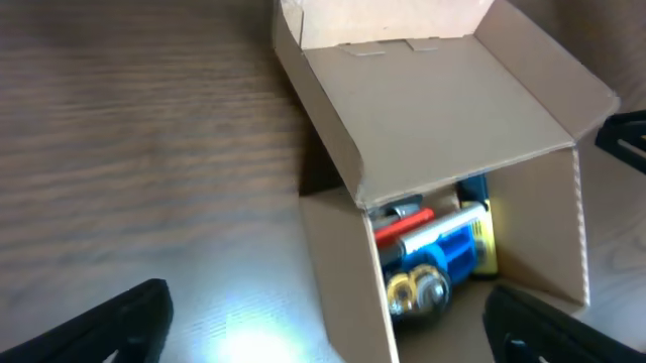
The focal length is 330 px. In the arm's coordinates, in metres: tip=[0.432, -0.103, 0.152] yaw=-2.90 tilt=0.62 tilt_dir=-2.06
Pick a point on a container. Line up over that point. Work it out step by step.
Container: pixel (343, 251)
Going straight down, the gripper lands at: (229, 225)
Error right in the image ≈ 0.060 m
Error up in the image ≈ -0.012 m
Image right, in the arm's axes = (cos(yaw), sin(yaw)) = (cos(-2.90), sin(-2.90)) = (-0.971, -0.239)
Image up, in the arm's axes = (-sin(yaw), cos(yaw)) = (0.239, -0.971)
Move = error right × image right + error up × image up = 0.060 × (-0.971, -0.239) + (-0.012) × (0.239, -0.971) = (-0.061, -0.003) m
Target = tip + move = (0.432, -0.103) + (-0.061, -0.003) = (0.371, -0.106) m
Length of the move = √((-0.061)² + (-0.003)²) = 0.061 m
Lined up already (within 0.02 m)? 0.061 ≥ 0.02, so no
